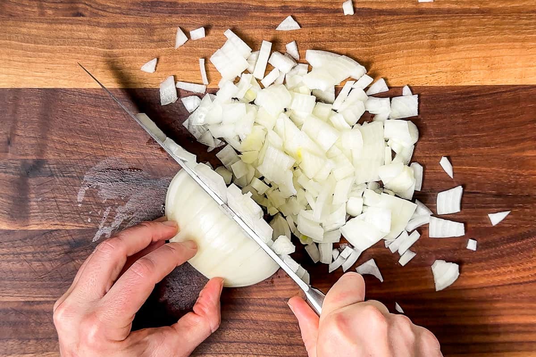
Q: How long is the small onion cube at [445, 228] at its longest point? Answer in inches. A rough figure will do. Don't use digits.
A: One inch.
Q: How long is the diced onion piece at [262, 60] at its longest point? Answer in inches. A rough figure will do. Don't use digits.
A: One inch.
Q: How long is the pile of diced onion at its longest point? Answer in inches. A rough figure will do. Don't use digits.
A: Eight inches.
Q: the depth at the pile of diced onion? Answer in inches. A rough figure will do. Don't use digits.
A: Sixteen inches.
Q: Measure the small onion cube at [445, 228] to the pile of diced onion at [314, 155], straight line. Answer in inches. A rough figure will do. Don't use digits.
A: Four inches.
